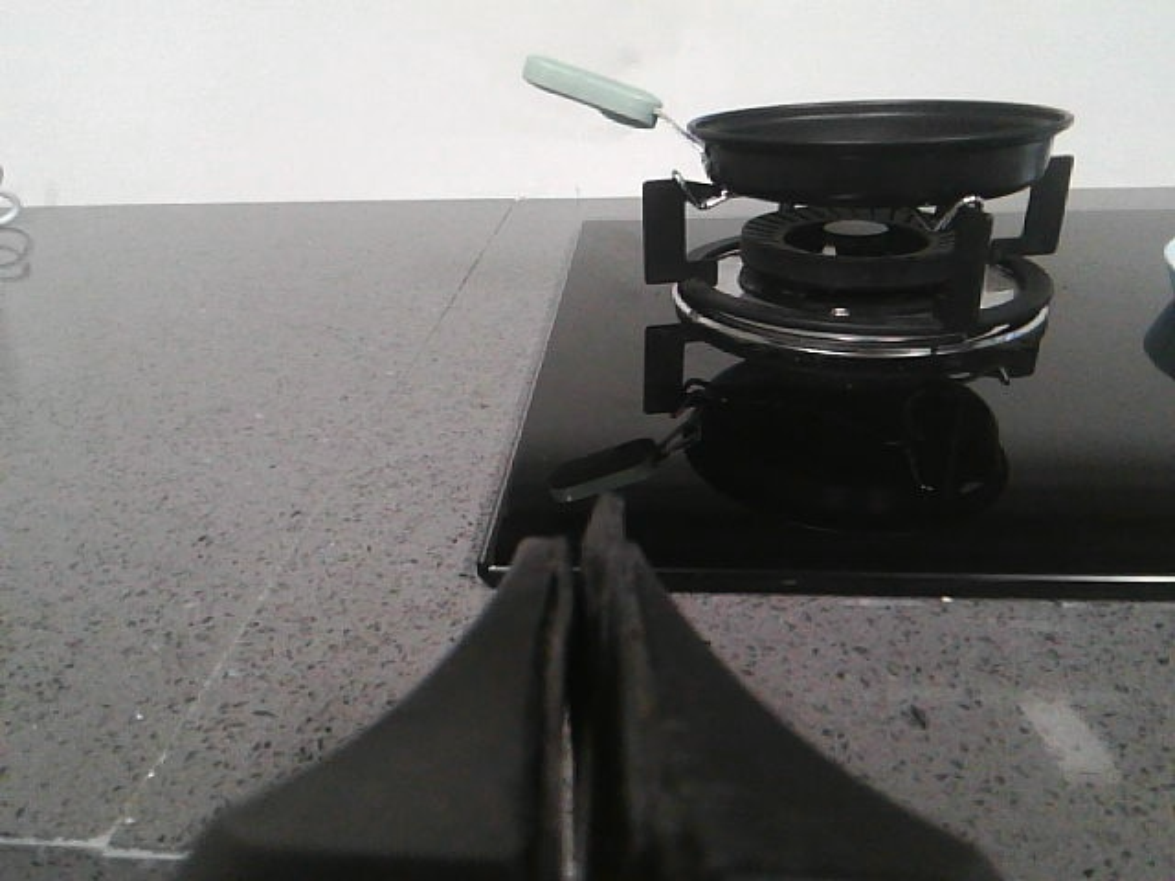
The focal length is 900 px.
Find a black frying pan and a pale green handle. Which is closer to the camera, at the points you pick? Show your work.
Black frying pan: at (878, 155), depth ≈ 34.9 cm
Pale green handle: at (630, 105), depth ≈ 39.9 cm
Depths: 34.9 < 39.9
Answer: black frying pan
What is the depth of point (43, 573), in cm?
26.7
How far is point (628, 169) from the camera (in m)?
0.705
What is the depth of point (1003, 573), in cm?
24.2
